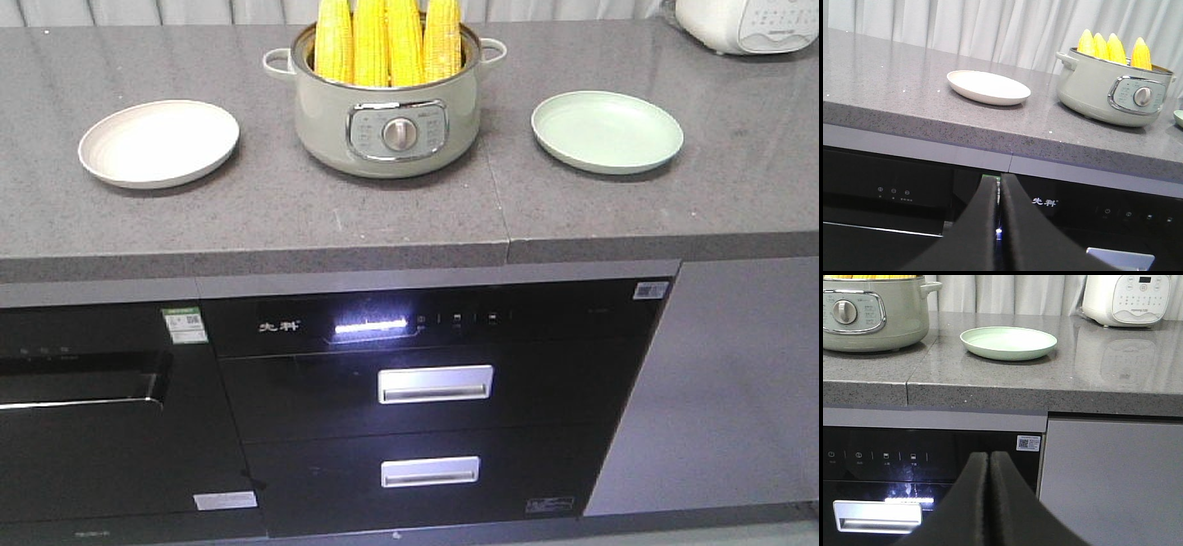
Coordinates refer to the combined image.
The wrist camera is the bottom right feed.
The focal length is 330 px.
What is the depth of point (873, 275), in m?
0.713
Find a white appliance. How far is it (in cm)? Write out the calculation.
Location: (1128, 283)
Edge pixels: (1086, 285), (1169, 285)
Apparent size = 1169 - 1086 = 83 px
Physical size ≈ 21.8 cm
Depth = focal length * physical size / apparent size = 330 * 21.8 / 83 = 86.7 cm
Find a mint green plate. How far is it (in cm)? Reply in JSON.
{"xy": [1008, 342], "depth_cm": 72.1}
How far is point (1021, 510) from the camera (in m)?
0.080
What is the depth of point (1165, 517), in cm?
62.6
